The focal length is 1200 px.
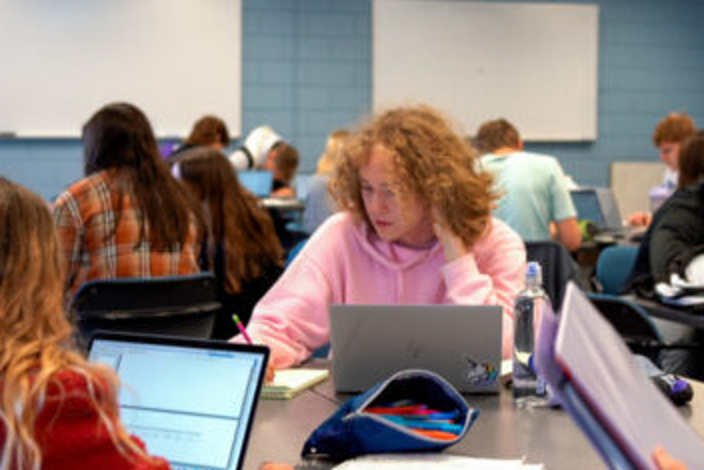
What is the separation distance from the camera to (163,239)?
383 cm

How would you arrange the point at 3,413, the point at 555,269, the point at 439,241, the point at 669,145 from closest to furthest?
the point at 3,413
the point at 439,241
the point at 555,269
the point at 669,145

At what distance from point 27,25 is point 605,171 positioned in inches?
214

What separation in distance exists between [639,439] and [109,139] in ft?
9.42

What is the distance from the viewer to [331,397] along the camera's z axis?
2.27 metres

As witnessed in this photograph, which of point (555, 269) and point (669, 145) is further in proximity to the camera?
point (669, 145)

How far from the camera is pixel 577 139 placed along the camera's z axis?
11283 millimetres

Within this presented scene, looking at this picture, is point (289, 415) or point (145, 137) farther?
point (145, 137)

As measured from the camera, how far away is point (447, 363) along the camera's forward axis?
2.22m

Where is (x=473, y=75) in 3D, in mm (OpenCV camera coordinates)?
(1116, -1476, 10994)

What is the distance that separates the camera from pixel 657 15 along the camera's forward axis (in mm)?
11475

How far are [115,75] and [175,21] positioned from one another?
677 mm

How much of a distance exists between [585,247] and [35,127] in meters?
5.31

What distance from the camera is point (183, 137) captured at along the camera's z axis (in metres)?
10.3

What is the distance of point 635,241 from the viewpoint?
6439mm

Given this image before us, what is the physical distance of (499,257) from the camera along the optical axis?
2.86 meters

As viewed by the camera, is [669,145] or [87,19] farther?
[87,19]

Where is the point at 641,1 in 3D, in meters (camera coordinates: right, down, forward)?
(2.78, -2.26, 11.40)

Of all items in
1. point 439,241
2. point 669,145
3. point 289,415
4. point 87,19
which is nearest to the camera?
point 289,415

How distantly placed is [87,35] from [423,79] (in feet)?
9.75

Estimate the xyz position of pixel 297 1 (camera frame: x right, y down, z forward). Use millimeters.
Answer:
(-478, -2042, 10467)

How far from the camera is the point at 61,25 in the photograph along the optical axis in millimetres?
9900

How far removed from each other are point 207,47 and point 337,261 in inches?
303
